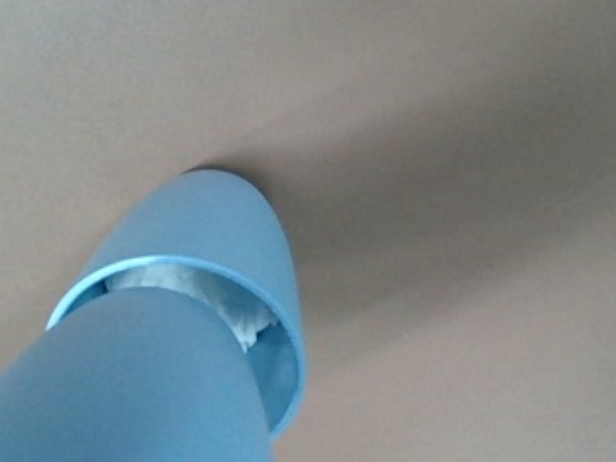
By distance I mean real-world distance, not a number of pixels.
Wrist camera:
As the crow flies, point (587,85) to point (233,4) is 0.14 m.
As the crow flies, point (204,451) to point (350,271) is 0.21 m.
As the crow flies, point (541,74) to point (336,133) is 0.08 m.
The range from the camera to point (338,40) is 0.29 m.
